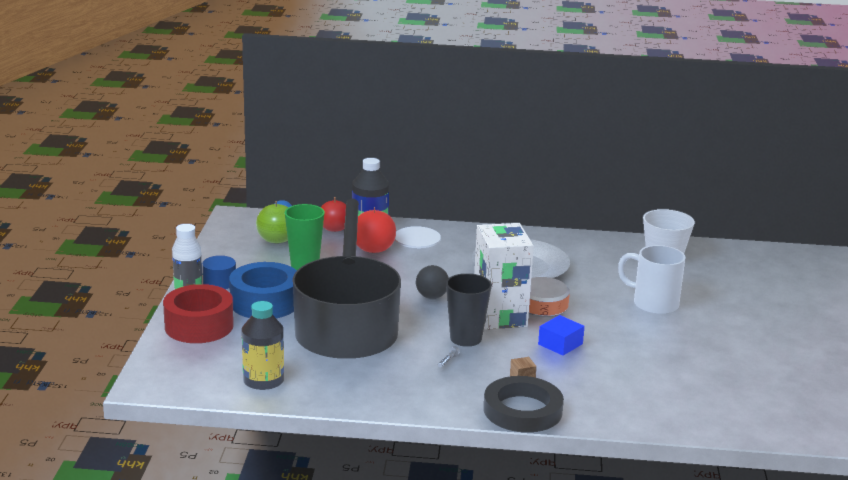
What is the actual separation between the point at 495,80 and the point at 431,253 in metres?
0.509

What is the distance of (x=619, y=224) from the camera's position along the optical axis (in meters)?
2.848

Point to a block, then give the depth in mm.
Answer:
[561, 335], 2068 mm

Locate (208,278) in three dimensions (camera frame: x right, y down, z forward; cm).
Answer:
(-36.3, 6.5, 223.5)

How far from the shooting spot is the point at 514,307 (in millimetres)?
2138

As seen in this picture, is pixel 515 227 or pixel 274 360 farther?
pixel 515 227

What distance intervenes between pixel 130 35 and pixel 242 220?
347.1cm

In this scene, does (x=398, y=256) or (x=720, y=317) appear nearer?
(x=720, y=317)

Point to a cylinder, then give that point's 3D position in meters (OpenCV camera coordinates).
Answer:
(218, 270), at (-0.344, 0.051, 2.224)

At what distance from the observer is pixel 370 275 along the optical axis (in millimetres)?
2161

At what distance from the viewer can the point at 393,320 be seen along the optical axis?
2071 mm

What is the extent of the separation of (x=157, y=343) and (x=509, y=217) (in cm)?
101.6

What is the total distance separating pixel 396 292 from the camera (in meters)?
2.056

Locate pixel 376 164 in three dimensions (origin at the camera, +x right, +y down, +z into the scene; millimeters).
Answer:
(-86, -136, 2398)

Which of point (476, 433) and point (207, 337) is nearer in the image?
point (476, 433)

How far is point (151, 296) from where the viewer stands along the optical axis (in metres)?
3.583

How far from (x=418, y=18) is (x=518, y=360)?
4.290 m

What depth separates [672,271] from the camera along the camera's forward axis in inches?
85.97

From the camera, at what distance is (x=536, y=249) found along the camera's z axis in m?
2.399
